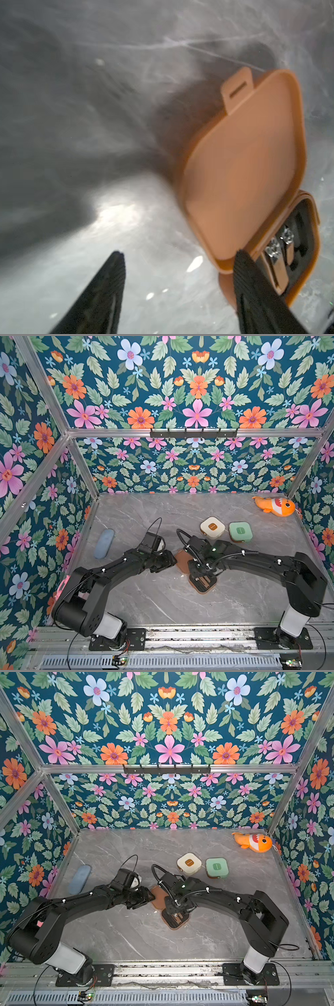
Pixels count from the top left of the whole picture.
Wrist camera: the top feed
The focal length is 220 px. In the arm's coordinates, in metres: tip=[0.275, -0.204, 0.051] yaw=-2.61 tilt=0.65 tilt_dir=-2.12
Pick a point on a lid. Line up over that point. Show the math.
Lid: at (244, 169)
Spot straight below the gripper: (146, 220)
Gap right in the picture ~ 0.068 m
Gap up in the picture ~ 0.018 m
Picture right, in the arm's axes = (cos(yaw), sin(yaw)) = (cos(-2.61), sin(-2.61)) = (-0.862, -0.507)
Picture up, in the arm's axes = (-sin(yaw), cos(yaw)) = (0.507, -0.862)
Move = gap right * picture right + gap up * picture up = 0.068 * (-0.862, -0.507) + 0.018 * (0.507, -0.862) = (-0.049, -0.050) m
New position = tip + move = (0.275, -0.204) + (-0.049, -0.050) = (0.226, -0.254) m
Length of the move = sqrt((-0.049)**2 + (-0.050)**2) = 0.070 m
Lined up before moving (within 0.02 m)? 0.070 >= 0.02, so no
